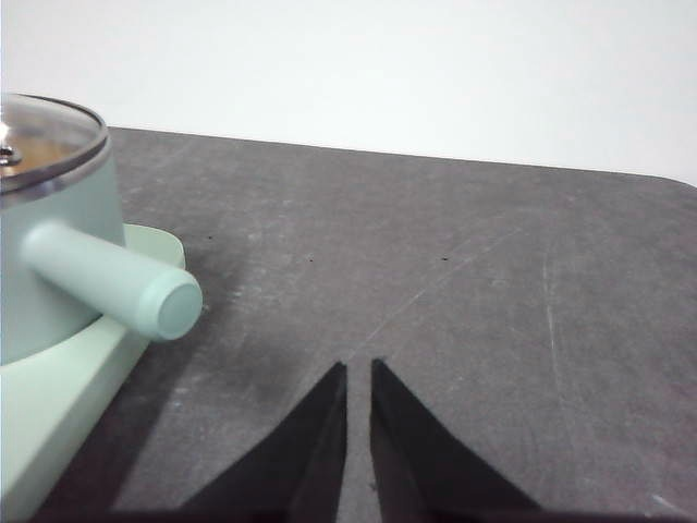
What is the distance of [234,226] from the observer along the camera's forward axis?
1.620 feet

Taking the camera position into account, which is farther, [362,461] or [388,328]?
[388,328]

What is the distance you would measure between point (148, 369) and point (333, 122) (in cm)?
47.9

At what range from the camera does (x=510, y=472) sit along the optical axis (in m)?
0.275

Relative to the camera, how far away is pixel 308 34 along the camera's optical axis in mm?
646

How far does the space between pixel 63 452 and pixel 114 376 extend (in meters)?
0.049

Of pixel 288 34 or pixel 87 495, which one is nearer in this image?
pixel 87 495

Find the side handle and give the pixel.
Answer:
[110, 283]

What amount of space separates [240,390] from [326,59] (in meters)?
0.497

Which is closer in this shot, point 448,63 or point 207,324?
point 207,324

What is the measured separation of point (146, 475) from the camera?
0.256m

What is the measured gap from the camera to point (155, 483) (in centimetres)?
25.3

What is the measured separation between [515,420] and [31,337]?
274 millimetres

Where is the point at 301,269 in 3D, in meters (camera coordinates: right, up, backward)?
(-0.050, -0.009, -0.435)

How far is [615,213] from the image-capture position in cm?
59.4

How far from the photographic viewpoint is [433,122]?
0.694 meters

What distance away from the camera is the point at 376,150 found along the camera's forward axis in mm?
722

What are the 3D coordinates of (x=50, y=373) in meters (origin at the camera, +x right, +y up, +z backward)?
(-0.148, -0.055, -0.239)
